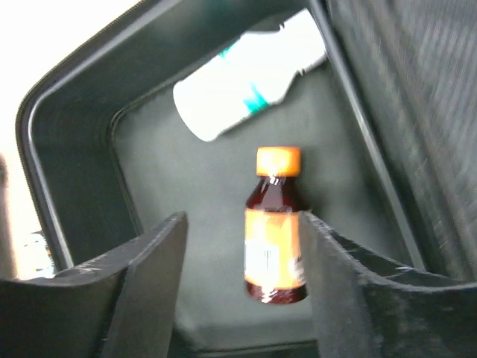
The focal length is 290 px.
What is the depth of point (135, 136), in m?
0.275
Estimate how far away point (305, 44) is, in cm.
17.1
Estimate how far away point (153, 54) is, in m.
0.199
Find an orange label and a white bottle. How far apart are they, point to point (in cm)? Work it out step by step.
Orange label: at (273, 265), depth ≈ 18.5 cm
White bottle: at (249, 77), depth ≈ 18.2 cm
Difference across the image ≈ 11.8 cm
Depth difference = 18.5 - 18.2 = 0.3 cm
Distance = √(difference across the image² + depth difference²) = √(11.8² + 0.3²) = 11.8 cm
